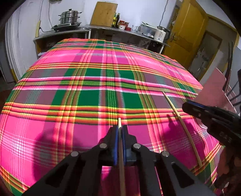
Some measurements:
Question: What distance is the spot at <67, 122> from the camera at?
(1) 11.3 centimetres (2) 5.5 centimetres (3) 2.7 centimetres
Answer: (1) 11.3 centimetres

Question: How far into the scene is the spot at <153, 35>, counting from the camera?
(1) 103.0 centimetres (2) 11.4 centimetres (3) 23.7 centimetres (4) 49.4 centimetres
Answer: (1) 103.0 centimetres

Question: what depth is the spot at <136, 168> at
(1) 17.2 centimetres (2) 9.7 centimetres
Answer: (2) 9.7 centimetres

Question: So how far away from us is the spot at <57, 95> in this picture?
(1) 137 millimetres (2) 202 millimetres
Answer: (1) 137 millimetres

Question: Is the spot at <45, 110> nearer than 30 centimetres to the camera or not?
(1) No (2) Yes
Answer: (2) Yes

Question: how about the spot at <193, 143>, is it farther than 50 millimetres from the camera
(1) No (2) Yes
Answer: (2) Yes

